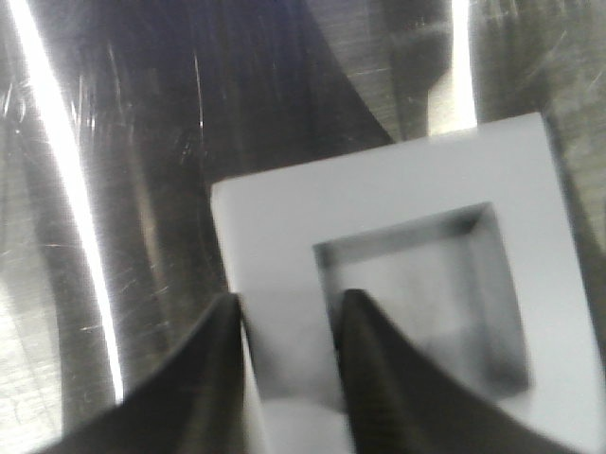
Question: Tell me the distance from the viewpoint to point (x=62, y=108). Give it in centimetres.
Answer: about 18.1 centimeters

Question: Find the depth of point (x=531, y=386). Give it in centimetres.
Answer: about 12.3 centimeters

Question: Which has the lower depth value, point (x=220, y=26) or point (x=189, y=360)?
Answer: point (x=189, y=360)

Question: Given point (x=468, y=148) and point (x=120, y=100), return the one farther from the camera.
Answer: point (x=120, y=100)

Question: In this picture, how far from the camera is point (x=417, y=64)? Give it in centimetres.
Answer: about 20.4 centimeters

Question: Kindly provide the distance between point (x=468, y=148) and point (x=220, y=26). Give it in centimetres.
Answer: about 11.8 centimeters

